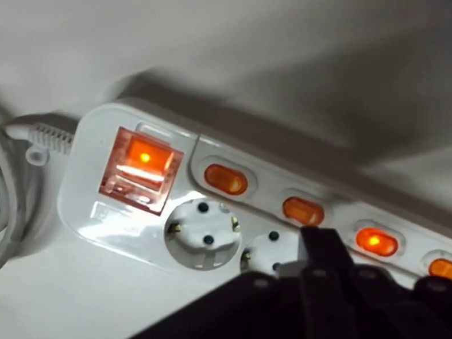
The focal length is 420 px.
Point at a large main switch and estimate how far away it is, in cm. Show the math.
Position in the image: (142, 169)
Edge pixels: (128, 204), (153, 137)
Apparent size = √((153 − 128)² + (204 − 137)²) = 72 px
Real size ≈ 3.6 cm
Distance = focal length × real size ÷ apparent size = 420 × 3.6 ÷ 72 = 21.0 cm
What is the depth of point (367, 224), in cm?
21.4
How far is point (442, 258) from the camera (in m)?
0.22
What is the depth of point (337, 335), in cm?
9.2
